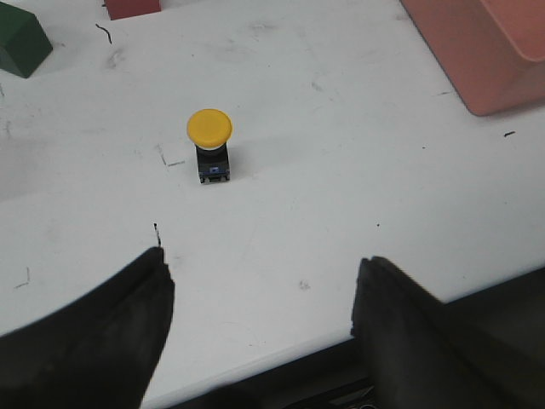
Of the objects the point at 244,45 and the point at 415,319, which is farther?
the point at 244,45

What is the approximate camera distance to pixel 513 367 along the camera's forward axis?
67 millimetres

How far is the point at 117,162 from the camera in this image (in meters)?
0.412

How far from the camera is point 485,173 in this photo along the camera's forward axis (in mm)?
435

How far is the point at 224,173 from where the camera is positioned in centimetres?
39.6

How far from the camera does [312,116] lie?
45.2cm

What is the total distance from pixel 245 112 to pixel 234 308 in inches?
8.04

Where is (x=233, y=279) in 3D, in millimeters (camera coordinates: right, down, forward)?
(-35, 83, 370)

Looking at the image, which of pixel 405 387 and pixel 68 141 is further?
pixel 68 141

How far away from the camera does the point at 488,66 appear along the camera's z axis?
417 millimetres

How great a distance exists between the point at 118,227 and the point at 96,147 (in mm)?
90

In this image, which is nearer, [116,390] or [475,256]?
[116,390]

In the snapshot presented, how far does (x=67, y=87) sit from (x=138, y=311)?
16.65 inches

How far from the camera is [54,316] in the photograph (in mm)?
76

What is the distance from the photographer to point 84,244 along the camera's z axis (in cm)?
37.4

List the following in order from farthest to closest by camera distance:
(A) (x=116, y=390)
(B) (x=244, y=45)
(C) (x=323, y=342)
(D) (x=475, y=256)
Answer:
(B) (x=244, y=45)
(D) (x=475, y=256)
(C) (x=323, y=342)
(A) (x=116, y=390)

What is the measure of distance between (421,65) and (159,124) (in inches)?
12.11

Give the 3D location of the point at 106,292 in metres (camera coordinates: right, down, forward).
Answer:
(-0.034, 0.022, 0.086)

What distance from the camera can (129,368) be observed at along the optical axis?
3.50 inches

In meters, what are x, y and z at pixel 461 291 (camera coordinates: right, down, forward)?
(0.171, 0.096, 0.382)

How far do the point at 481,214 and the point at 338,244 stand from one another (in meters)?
0.149

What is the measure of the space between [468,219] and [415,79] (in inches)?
6.78

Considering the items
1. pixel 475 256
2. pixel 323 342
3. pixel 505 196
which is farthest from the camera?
pixel 505 196
